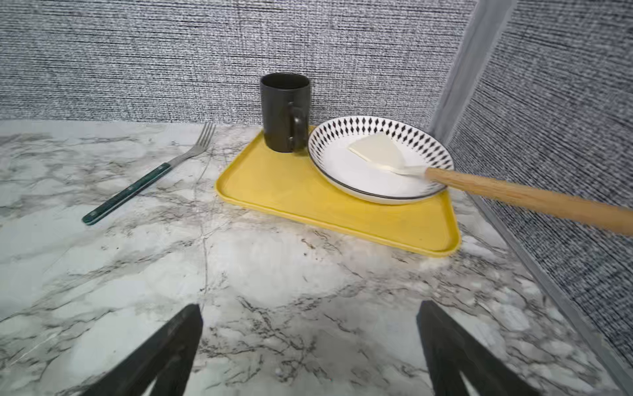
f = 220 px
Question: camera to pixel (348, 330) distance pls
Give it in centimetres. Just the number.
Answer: 18.6

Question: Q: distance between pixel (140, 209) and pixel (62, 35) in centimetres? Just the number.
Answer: 35.5

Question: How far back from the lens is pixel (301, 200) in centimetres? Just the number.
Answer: 29.4

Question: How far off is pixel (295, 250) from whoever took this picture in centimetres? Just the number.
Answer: 24.1

